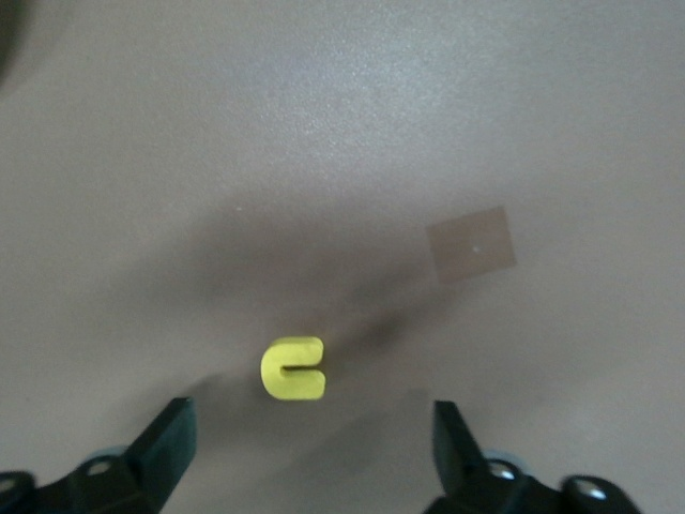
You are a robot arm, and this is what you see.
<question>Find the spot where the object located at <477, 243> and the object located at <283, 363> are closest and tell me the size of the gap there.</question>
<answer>5.1 centimetres</answer>
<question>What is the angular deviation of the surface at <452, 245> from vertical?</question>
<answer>90 deg</answer>
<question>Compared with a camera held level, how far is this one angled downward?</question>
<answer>80 deg</answer>
